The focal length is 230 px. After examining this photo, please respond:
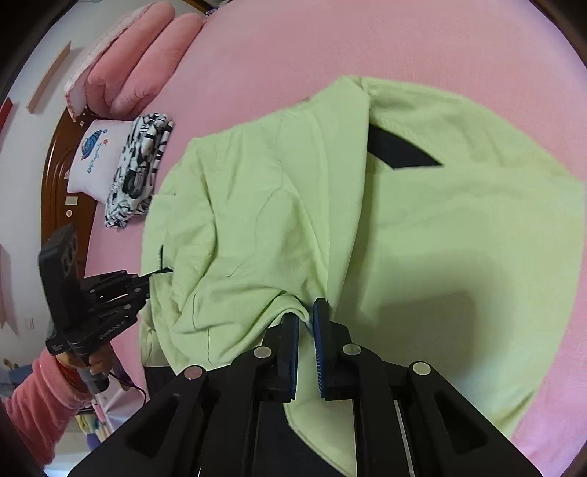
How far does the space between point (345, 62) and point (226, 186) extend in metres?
0.203

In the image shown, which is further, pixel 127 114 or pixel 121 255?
pixel 127 114

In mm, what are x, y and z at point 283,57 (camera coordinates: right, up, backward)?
(-24, 293, -253)

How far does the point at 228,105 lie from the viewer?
30.1cm

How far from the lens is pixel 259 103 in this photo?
257 mm

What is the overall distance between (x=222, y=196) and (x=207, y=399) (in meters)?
0.207

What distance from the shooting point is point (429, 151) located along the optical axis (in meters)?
0.145

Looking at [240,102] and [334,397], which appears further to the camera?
[240,102]

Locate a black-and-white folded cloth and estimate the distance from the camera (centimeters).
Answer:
(137, 168), 39.4 centimeters

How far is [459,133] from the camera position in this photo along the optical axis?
131mm

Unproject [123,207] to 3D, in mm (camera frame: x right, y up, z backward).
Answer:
(-409, 96, -399)

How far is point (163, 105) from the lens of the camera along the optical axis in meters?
0.536

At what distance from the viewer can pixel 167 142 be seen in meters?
0.420

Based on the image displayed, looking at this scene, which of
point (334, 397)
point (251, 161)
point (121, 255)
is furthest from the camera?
point (121, 255)

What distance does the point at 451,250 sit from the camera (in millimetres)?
133

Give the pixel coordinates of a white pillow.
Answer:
[95, 157]

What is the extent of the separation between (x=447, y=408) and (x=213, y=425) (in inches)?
2.86

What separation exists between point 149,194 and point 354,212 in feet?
1.591

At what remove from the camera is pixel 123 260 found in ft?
1.603
